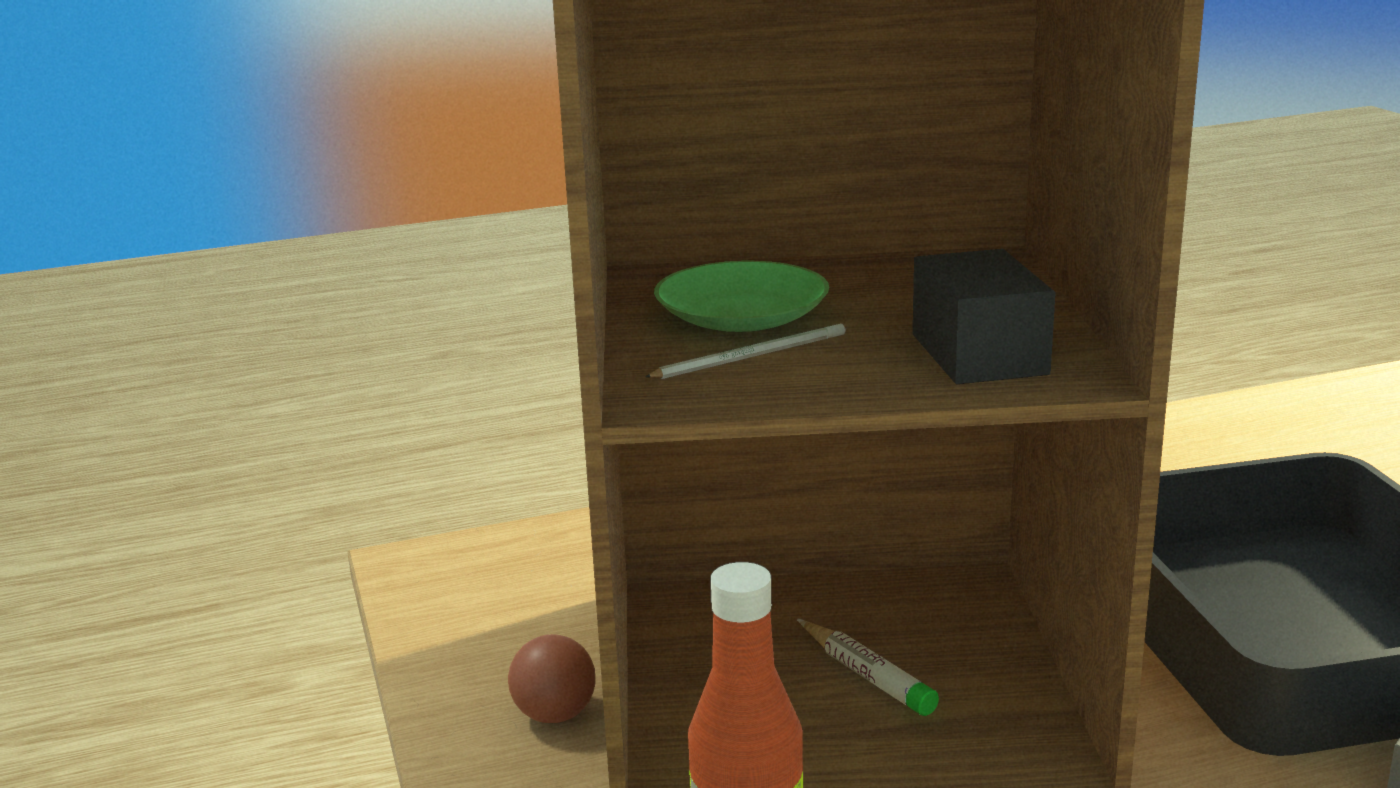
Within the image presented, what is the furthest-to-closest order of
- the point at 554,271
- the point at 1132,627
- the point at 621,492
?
the point at 554,271
the point at 621,492
the point at 1132,627

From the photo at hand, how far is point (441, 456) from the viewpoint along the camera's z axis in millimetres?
3555

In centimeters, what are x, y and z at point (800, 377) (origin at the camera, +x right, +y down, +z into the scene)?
(5.9, -1.0, 88.3)

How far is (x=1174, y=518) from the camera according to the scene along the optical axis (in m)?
1.22

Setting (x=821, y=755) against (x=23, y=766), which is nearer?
(x=821, y=755)

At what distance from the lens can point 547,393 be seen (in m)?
3.88

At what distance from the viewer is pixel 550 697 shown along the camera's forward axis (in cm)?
100.7

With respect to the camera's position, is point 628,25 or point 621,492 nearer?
point 628,25

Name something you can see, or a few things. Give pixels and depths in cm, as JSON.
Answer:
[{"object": "ball", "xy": [551, 678], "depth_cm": 100.7}, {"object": "pencil", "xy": [747, 352], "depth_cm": 91.0}]

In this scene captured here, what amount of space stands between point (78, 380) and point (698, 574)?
10.983 ft

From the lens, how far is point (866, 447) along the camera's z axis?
115.4 centimetres

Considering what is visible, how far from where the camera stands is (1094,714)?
38.38 inches

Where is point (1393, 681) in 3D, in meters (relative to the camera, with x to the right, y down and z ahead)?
(0.446, 0.185, 0.970)

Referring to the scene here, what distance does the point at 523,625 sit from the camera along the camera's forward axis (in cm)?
115.7

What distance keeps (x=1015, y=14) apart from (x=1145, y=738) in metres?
0.49

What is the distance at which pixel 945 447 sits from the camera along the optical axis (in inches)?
45.54

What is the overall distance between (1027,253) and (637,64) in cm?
30.7

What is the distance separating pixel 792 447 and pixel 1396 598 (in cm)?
47.1
